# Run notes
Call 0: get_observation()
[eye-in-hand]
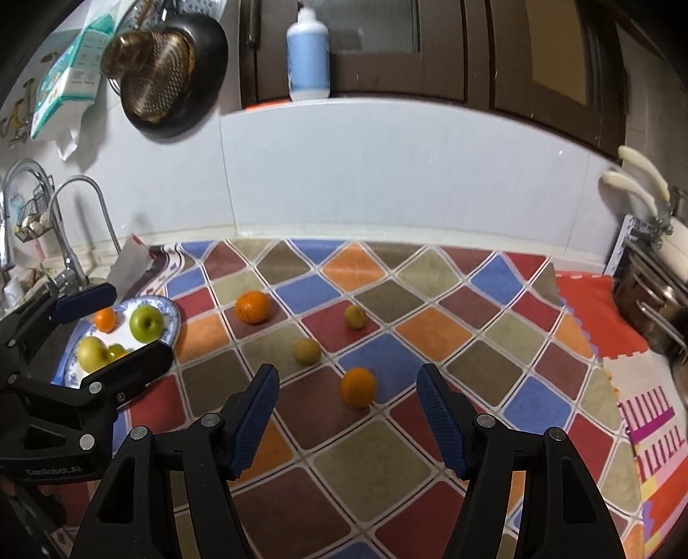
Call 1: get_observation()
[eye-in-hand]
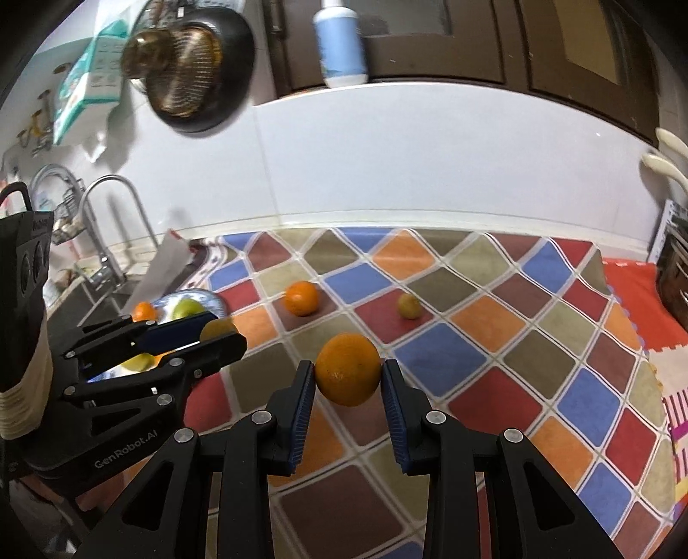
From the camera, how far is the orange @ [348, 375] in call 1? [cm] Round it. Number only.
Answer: 11
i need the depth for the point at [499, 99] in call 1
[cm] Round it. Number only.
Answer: 23
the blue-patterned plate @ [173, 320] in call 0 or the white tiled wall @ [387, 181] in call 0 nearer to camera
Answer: blue-patterned plate
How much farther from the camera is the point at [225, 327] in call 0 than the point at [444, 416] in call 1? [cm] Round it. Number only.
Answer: 22
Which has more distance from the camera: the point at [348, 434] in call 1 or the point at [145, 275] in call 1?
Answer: point at [145, 275] in call 1
